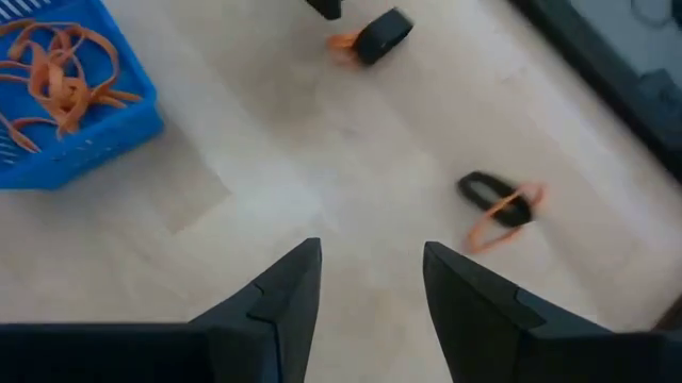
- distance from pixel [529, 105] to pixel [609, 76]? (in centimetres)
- ~7.3 cm
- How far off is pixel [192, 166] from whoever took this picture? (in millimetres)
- ~252 mm
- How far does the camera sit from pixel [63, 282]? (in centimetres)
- ~22.6 cm
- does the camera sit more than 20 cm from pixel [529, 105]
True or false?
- true
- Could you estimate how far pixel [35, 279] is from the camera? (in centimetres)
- ~22.5 cm
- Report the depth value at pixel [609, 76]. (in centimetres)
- ~29.3 cm
